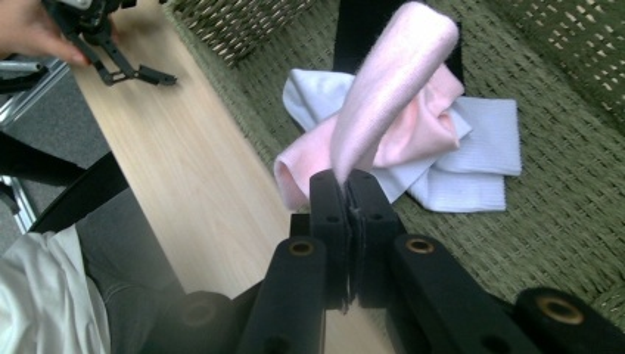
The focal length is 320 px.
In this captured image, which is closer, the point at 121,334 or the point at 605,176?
the point at 605,176

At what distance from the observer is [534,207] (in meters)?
0.275

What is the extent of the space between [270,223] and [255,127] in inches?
4.73

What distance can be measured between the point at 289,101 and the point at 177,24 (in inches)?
4.59

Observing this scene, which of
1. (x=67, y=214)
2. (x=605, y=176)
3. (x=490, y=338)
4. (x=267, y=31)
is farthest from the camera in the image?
(x=67, y=214)

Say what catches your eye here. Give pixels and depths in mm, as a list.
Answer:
- pink sock (391, 89): 97 mm

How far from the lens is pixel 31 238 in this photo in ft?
1.594

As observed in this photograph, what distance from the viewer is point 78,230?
18.82 inches

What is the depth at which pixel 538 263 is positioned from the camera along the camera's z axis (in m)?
0.268

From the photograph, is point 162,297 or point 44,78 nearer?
point 162,297

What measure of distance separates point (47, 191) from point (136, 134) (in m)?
1.190

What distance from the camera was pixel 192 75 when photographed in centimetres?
37.1

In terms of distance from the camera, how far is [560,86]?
0.282 metres

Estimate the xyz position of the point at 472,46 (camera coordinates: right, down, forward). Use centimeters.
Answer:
(15.3, -12.5, 30.1)

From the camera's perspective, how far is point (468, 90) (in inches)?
11.71

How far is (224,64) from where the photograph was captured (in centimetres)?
33.1

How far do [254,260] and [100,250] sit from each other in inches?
10.88

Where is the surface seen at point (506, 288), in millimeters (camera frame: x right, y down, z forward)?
(167, 94, 271)
